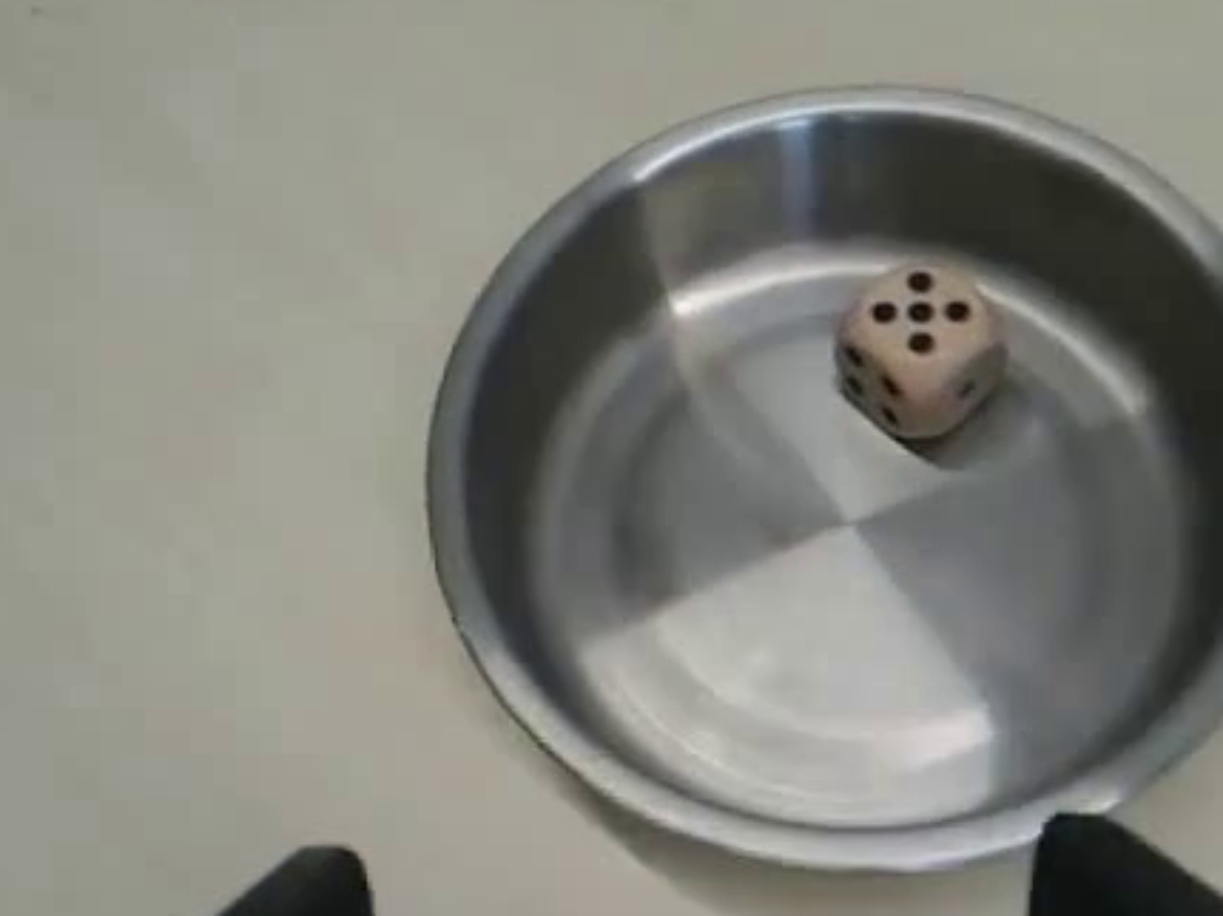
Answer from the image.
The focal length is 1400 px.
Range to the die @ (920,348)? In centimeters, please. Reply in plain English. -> The die @ (920,348) is at a depth of 31.5 centimeters.
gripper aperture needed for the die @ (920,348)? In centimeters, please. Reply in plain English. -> The die @ (920,348) measures 3.7 centimeters across.
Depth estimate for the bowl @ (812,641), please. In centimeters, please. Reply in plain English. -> Seen from the camera, the bowl @ (812,641) lies at a depth of 31.9 centimeters.
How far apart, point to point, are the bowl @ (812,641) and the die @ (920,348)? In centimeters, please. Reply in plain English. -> The distance from the bowl @ (812,641) to the die @ (920,348) is 7.0 centimeters.
